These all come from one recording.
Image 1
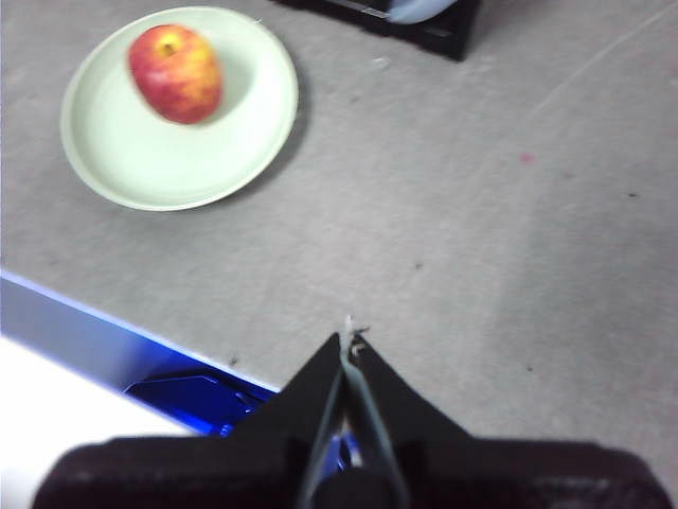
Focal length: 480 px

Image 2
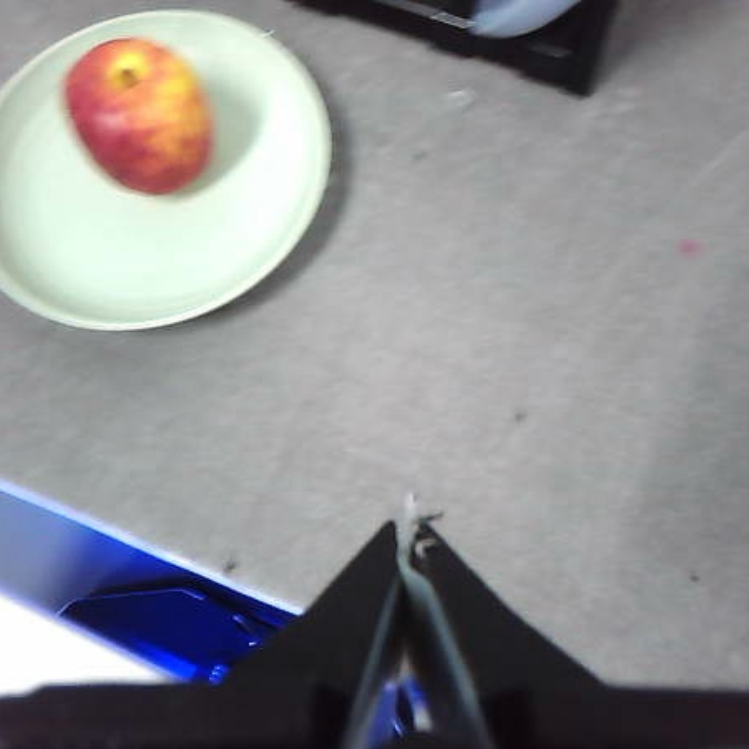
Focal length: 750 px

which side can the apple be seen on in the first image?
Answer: left
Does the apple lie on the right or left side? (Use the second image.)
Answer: left
